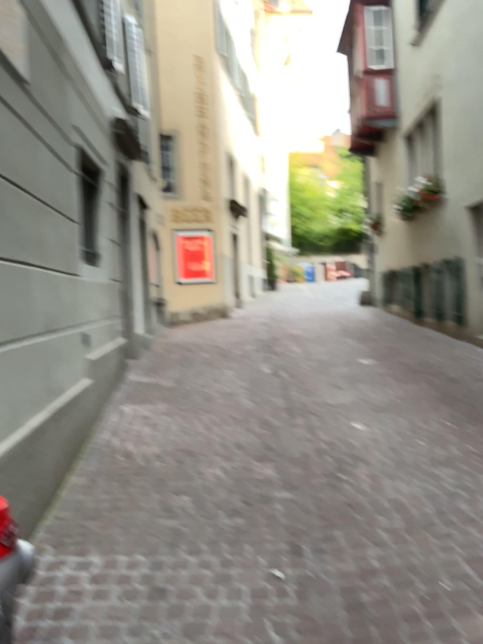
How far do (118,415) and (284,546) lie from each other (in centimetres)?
258

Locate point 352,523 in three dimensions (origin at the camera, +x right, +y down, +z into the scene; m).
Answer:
(0.58, 1.07, 2.86)

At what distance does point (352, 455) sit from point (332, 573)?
1.45 meters

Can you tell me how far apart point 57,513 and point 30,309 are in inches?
45.0

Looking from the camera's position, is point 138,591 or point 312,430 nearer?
point 138,591

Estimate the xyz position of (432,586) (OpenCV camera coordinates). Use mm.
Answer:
(792, 1108, 2262)

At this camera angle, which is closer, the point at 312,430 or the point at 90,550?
the point at 90,550

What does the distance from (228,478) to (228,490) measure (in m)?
0.19

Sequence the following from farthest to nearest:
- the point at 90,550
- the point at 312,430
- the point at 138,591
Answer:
1. the point at 312,430
2. the point at 90,550
3. the point at 138,591

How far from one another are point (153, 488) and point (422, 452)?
1.84 metres

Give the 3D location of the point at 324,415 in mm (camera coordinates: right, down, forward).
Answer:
(720, 834, 4766)

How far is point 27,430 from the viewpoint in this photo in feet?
8.98

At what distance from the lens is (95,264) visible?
4.89 metres

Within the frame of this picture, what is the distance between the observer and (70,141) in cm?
411

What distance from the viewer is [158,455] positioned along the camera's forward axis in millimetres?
3916

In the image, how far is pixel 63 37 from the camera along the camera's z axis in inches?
160

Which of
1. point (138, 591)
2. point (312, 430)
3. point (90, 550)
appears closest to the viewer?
point (138, 591)

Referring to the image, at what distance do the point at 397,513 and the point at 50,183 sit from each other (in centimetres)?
288

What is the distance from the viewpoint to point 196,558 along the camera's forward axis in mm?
2549

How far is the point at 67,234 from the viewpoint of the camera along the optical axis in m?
3.93

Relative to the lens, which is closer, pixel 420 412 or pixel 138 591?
pixel 138 591

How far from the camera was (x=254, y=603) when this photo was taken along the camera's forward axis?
2.21 meters

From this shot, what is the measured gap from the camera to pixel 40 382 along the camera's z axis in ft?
9.99
